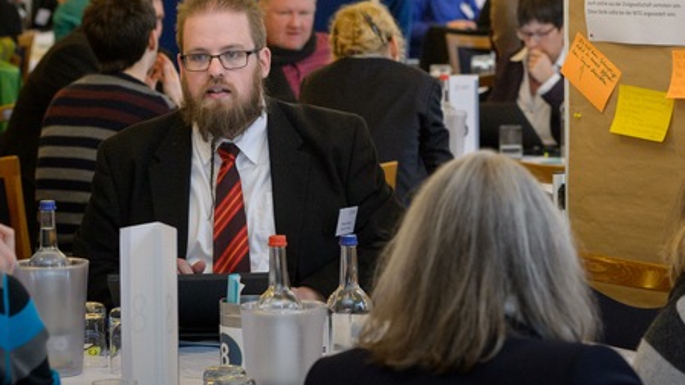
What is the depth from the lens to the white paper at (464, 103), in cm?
546.5
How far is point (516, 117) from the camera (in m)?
5.633
